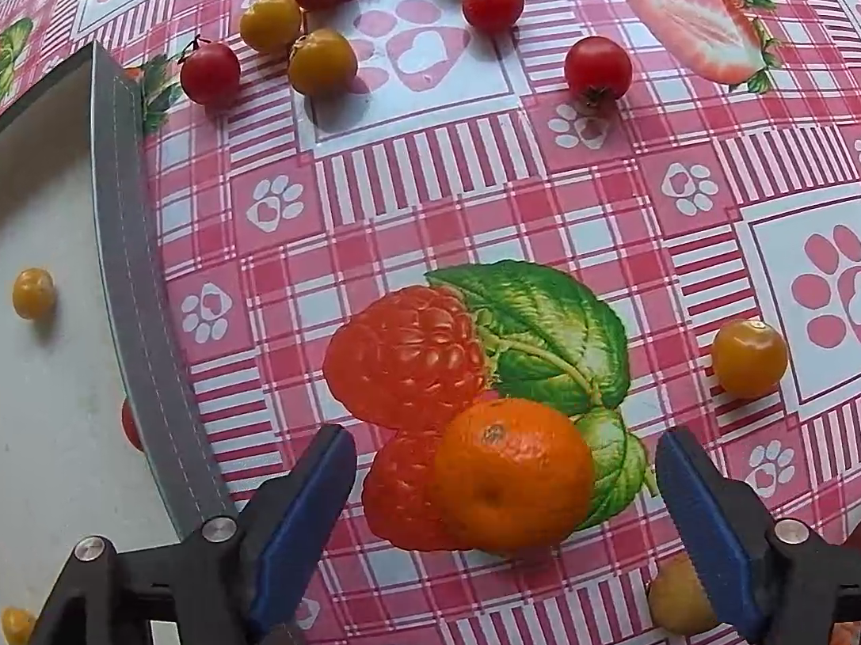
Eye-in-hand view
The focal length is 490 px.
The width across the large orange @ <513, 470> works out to 0.039 m.
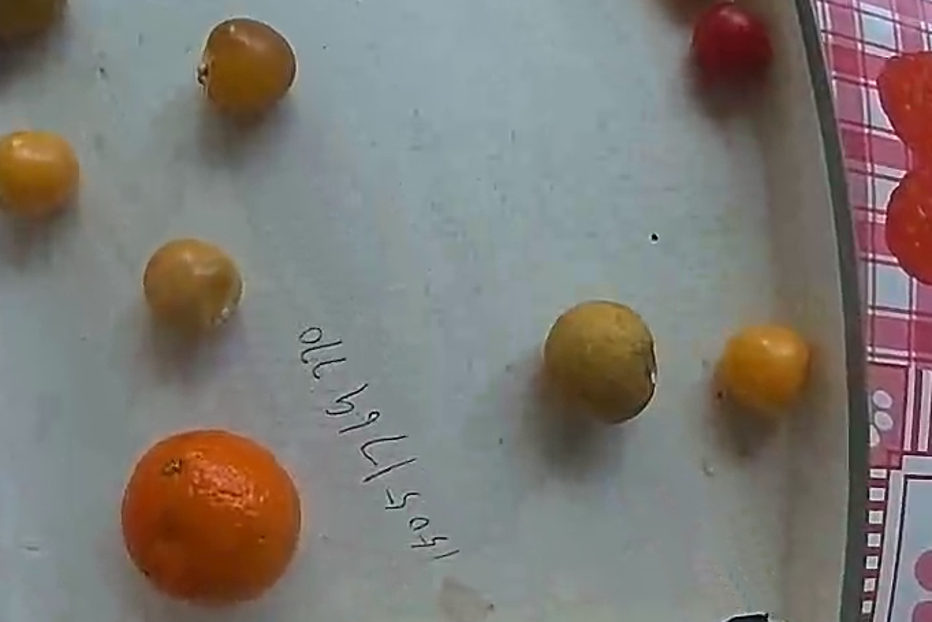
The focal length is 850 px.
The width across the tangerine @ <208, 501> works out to 0.039 m.
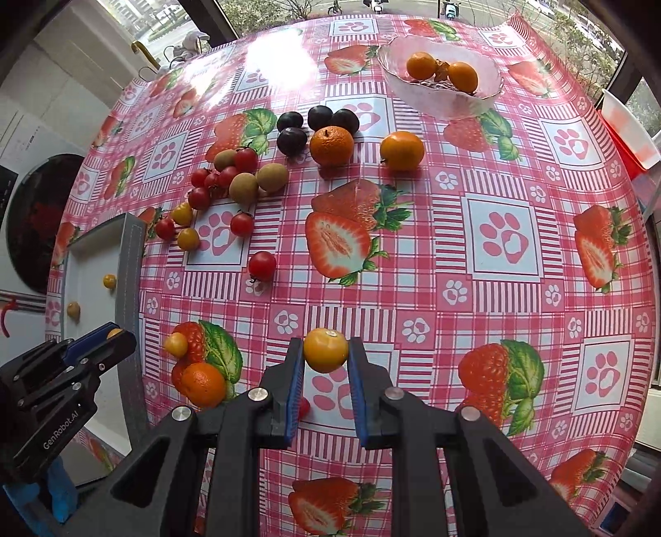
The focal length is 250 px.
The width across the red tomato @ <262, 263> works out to 0.022 m.
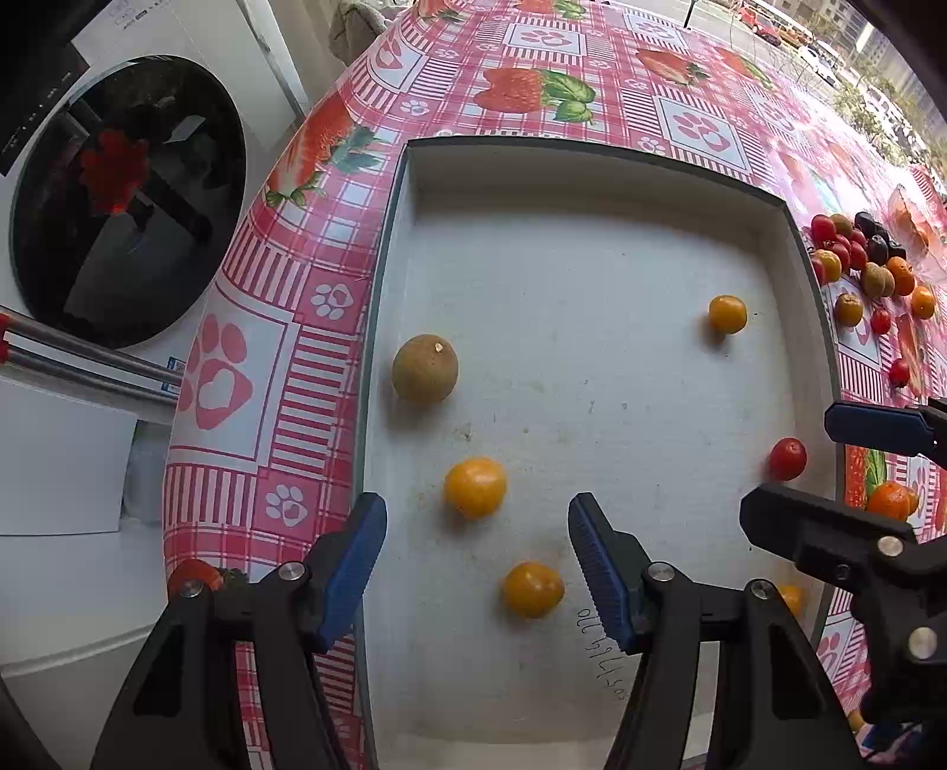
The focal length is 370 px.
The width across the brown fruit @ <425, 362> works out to 0.024 m.
